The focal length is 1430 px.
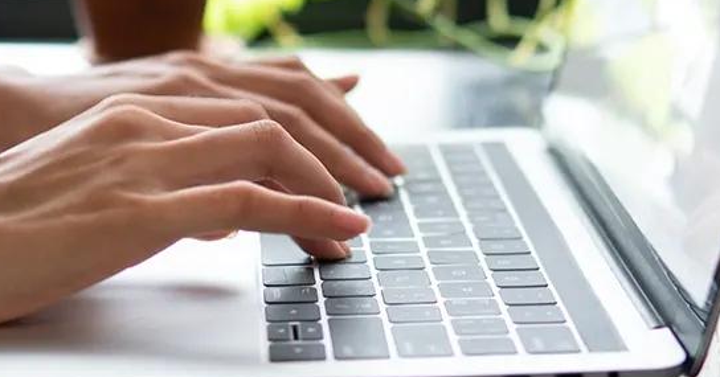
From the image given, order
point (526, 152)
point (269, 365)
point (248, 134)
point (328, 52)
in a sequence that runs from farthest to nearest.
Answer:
1. point (328, 52)
2. point (526, 152)
3. point (248, 134)
4. point (269, 365)

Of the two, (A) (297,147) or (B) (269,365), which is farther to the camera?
(A) (297,147)

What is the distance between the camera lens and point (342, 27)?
1542 millimetres

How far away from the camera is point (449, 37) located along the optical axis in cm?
138

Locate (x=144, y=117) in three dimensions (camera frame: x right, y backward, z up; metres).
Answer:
(-0.11, -0.70, 0.04)

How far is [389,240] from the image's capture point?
2.48 ft

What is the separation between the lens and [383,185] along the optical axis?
835 mm

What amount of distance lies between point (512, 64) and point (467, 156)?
1.32ft

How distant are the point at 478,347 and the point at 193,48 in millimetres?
588

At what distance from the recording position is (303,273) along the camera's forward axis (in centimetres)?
71

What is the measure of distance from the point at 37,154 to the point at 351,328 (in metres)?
0.18

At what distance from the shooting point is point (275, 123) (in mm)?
711

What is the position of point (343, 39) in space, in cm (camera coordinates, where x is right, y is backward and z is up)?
(-2, -147, 15)

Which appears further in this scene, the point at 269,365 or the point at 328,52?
the point at 328,52

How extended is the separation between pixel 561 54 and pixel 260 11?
47 centimetres

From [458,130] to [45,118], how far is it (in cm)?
32

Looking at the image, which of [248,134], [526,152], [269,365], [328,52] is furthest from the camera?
[328,52]

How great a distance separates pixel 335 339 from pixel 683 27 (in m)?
0.26

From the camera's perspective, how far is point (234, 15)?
1.41 m

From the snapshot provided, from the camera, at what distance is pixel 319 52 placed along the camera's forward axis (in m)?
1.37

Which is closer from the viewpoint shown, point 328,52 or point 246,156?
point 246,156

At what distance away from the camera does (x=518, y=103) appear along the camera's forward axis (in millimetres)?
1156

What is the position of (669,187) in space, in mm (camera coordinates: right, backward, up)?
(150, -697, 1)
